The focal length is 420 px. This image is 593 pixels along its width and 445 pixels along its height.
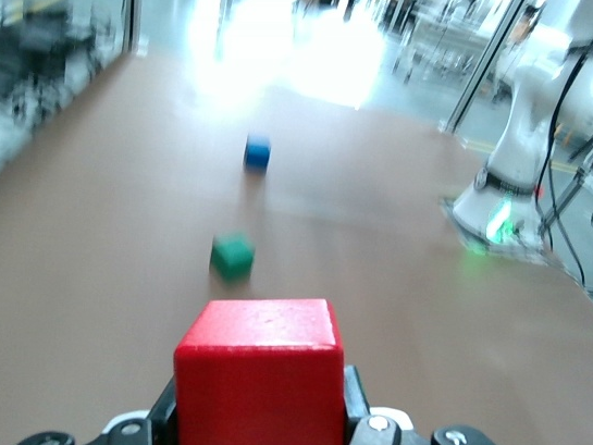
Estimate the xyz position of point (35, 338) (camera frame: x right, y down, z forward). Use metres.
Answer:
(-0.308, 0.137, 0.488)

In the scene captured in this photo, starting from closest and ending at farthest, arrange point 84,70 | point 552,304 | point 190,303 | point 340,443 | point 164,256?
point 340,443
point 190,303
point 164,256
point 552,304
point 84,70

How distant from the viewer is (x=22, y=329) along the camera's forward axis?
49.4 cm

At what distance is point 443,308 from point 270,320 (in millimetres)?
665

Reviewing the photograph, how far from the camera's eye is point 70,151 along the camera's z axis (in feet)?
2.667

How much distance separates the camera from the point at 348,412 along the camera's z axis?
12.4 centimetres

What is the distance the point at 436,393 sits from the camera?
59.7 centimetres

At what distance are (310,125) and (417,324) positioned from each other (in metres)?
0.750

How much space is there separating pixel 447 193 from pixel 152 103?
0.818 m

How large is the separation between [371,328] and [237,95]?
0.901m

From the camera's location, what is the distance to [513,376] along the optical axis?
0.655m

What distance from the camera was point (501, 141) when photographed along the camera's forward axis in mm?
979

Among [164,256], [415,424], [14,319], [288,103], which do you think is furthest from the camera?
[288,103]

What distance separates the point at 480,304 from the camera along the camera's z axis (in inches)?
30.96

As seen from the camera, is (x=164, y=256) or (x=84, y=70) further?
(x=84, y=70)

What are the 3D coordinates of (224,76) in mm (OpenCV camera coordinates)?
(-240, -485, 1407)

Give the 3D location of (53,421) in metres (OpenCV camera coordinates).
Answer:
(-0.251, 0.206, 0.427)

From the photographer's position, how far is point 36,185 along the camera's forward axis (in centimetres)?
70.6

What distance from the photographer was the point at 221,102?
1.216m

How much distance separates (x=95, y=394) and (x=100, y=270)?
0.641 feet

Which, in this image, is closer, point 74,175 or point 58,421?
point 58,421

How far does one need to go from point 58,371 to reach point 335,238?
51.7cm

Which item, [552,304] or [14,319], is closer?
[14,319]
